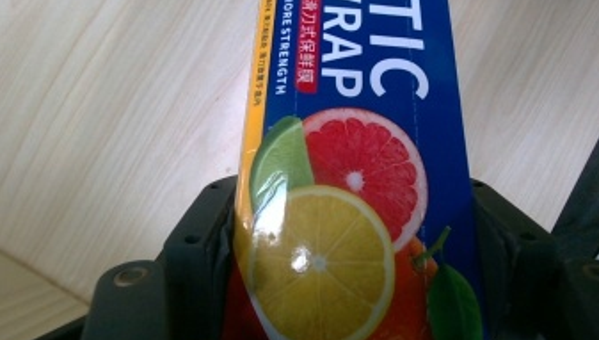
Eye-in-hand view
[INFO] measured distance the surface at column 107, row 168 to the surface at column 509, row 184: 293 millimetres
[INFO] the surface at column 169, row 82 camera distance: 278 millimetres
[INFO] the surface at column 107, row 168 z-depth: 275 millimetres
